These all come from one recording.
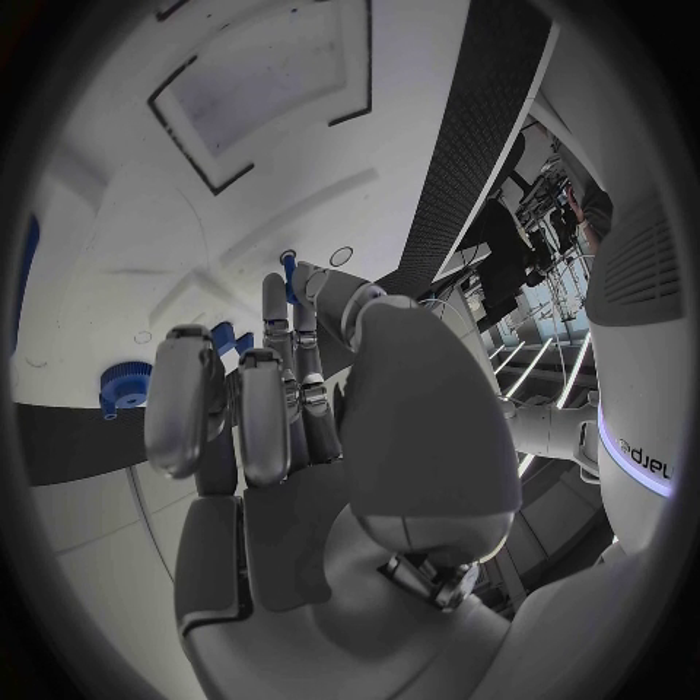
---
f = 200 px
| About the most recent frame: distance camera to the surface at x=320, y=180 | 4 inches. |
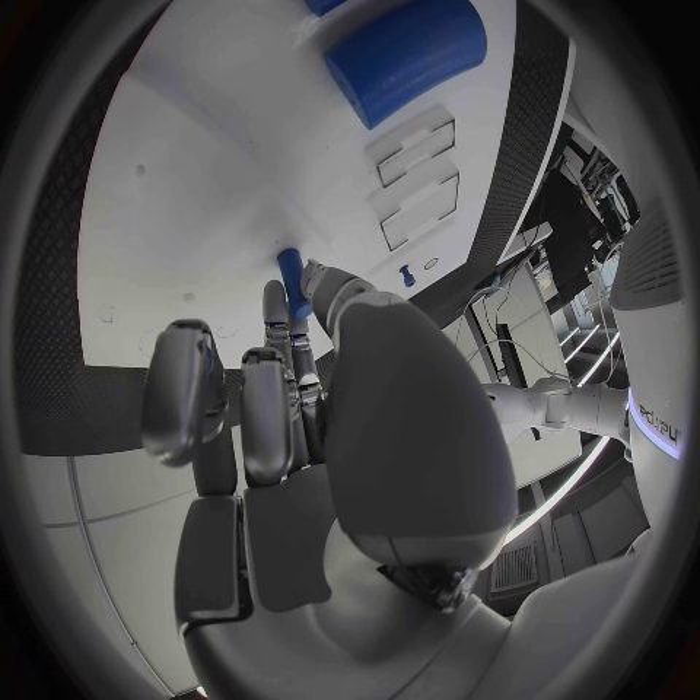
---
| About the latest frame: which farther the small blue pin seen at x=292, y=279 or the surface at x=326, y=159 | The small blue pin seen at x=292, y=279. |
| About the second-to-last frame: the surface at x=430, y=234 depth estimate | 9 inches. |
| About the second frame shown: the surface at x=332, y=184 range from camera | 4 inches. |
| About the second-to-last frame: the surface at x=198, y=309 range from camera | 5 inches. |
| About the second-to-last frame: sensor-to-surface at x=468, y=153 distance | 5 inches. |
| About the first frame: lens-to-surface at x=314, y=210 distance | 4 inches. |
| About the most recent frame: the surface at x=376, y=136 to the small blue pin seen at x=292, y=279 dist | 4 inches. |
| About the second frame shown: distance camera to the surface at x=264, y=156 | 3 inches. |
